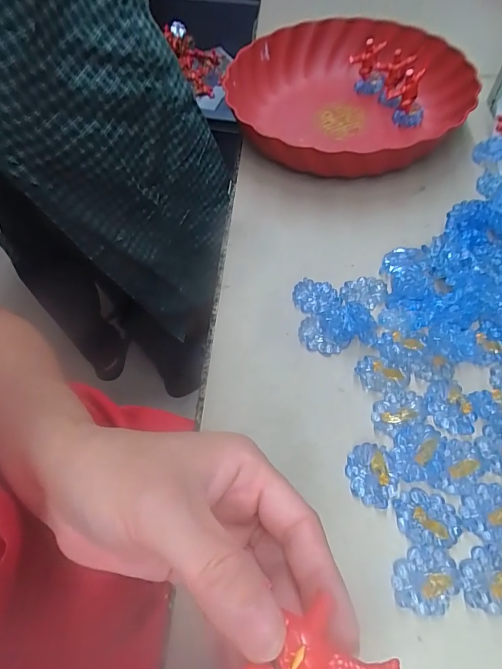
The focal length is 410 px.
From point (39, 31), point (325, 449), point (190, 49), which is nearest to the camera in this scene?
point (325, 449)

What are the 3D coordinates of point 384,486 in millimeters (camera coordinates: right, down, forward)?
(84, 95, 256)

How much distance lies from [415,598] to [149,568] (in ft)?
0.493

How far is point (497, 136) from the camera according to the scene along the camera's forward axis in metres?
0.395

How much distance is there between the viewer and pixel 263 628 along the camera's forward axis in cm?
12.5

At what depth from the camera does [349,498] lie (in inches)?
10.13

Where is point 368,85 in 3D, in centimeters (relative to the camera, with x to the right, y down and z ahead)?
(13.4, -28.3, 46.6)

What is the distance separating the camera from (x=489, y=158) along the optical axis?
0.392m

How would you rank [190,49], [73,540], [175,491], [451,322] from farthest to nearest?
[190,49], [451,322], [73,540], [175,491]

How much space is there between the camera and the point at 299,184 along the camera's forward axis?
40.8 cm

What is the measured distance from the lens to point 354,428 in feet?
0.919

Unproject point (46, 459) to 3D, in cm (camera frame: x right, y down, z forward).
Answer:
(-8.4, 5.1, 16.8)

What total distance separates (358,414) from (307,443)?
41mm

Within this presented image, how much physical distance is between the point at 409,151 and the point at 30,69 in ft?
1.145

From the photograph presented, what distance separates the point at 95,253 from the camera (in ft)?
1.828

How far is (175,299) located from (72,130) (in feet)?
1.102

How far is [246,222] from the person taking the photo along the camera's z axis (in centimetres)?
40.0

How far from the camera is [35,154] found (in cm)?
42.2

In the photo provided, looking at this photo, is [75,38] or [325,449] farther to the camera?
[75,38]

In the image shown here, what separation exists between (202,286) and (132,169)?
10.92 inches

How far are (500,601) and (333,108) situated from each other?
0.469 m

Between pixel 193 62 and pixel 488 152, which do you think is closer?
pixel 488 152

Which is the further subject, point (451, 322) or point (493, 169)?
point (493, 169)
